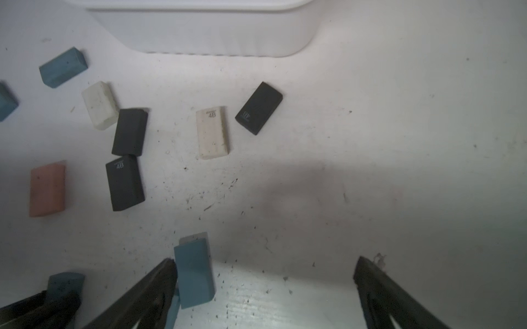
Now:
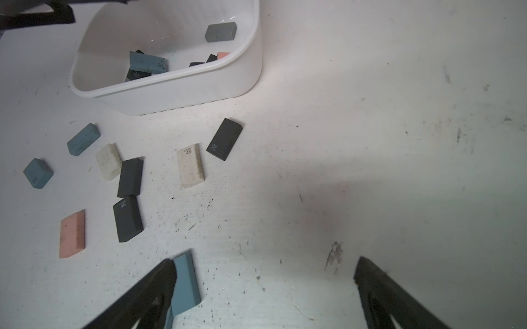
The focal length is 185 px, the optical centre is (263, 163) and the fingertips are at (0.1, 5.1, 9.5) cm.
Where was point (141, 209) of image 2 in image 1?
[142, 174]
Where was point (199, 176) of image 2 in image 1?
[224, 149]
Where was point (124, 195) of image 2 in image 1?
[122, 153]
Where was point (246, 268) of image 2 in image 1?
[272, 265]
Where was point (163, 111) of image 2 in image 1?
[178, 54]
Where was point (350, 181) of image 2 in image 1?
[404, 189]
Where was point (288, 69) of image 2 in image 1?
[346, 37]
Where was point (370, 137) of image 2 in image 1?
[433, 143]
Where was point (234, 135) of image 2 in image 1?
[272, 106]
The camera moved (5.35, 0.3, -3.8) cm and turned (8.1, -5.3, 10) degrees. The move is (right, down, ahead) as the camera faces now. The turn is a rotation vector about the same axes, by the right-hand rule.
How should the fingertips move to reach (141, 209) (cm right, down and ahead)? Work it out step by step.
Same point in image 1: (142, 174)
Lens distortion: small
Corrected for the turn = (142, 174) rotated by (-8.1, 5.3, -10) degrees = (168, 218)
Shift in x = 168 - 141 = 27 px
Pixels from centre = 168 - 263 = -95 px
Depth = (focal length × move right - pixels from centre × move ahead) / shift = (185 × 5.35 - (-95) × (-3.8)) / 27 = (989.75 - 361) / 27 = 628.75 / 27 = 23.3 cm
Right of the camera ≈ -15.5 cm
Down from the camera ≈ 5.5 cm
From the fingertips = (right, down, depth) - fingertips = (-15.5, 5.5, 23.3) - (0.1, 5.1, 9.5) = (-15.6, 0.4, 13.8) cm
Between the fingers? no
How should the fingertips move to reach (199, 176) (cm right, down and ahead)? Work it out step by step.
Same point in image 1: (224, 149)
Lens distortion: small
Corrected for the turn = (224, 149) rotated by (-8.1, 5.3, -10) degrees = (242, 181)
Shift in x = 242 - 199 = 43 px
Pixels from centre = 242 - 263 = -21 px
Depth = (focal length × move right - pixels from centre × move ahead) / shift = (185 × 5.35 - (-21) × (-3.8)) / 43 = (989.75 - 79.8) / 43 = 909.95 / 43 = 21.2 cm
Right of the camera = (x - centre x) × depth / focal length = (199 - 263) × 21.2 / 185 = -7.3 cm
Down from the camera = (y - centre y) × depth / focal length = (176 - 163) × 21.2 / 185 = 1.5 cm
From the fingertips = (right, down, depth) - fingertips = (-7.3, 1.5, 21.2) - (0.1, 5.1, 9.5) = (-7.4, -3.6, 11.7) cm
Between the fingers? no
